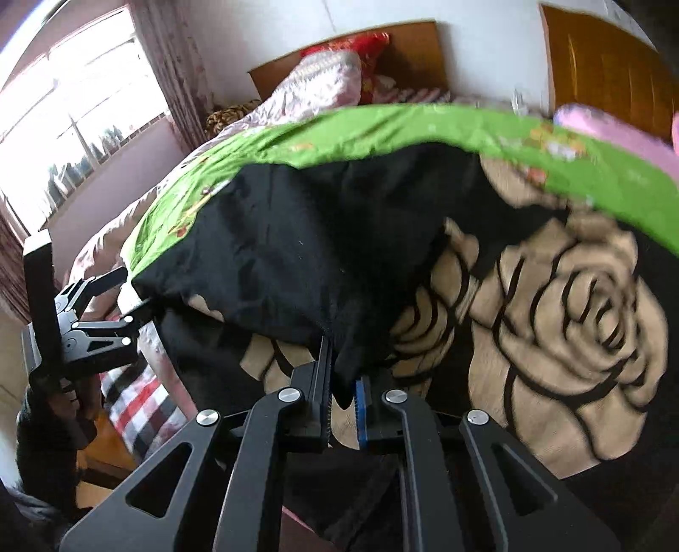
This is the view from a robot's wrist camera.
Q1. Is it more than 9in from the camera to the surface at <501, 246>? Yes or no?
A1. No

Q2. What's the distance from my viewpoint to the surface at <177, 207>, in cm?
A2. 38.6

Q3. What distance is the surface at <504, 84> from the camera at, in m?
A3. 0.901

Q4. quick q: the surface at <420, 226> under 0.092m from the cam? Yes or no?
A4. No

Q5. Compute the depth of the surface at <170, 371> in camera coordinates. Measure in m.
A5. 0.160

